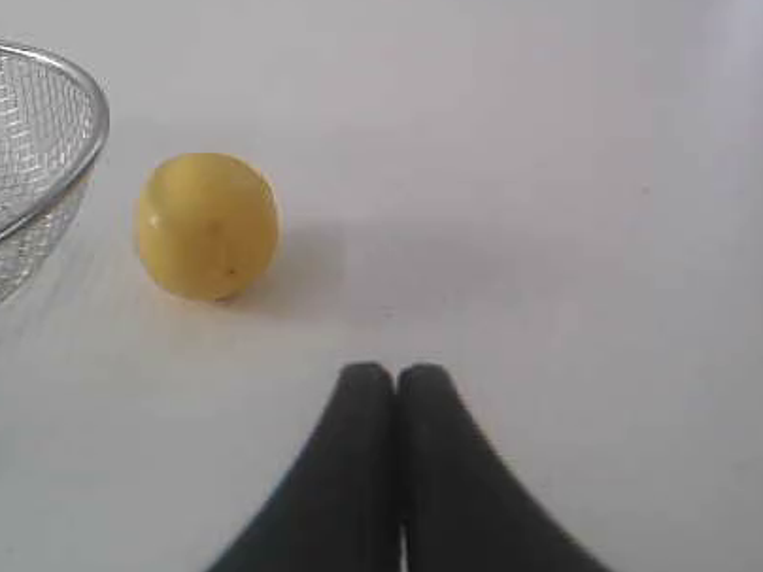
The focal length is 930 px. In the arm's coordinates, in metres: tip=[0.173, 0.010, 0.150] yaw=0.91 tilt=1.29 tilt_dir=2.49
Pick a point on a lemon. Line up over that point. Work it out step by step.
Lemon: pixel (208, 225)
Spot straight below the gripper: below the image
Offset right in the image ≈ -0.066 m
Offset up in the image ≈ 0.193 m
Image right, in the arm's axes = (cos(yaw), sin(yaw)) = (cos(0.91), sin(0.91)) = (0.614, 0.790)
Image up, in the arm's axes = (-sin(yaw), cos(yaw)) = (-0.790, 0.614)
Move = offset right × image right + offset up × image up = -0.066 × (0.614, 0.790) + 0.193 × (-0.790, 0.614) = (-0.193, 0.066) m
Target = tip + move = (0.173, 0.010) + (-0.193, 0.066) = (-0.020, 0.076) m
Distance to move = √((-0.193)² + 0.066²) = 0.204 m
Lined up before the move (within 0.02 m)? 0.204 ≥ 0.02, so no
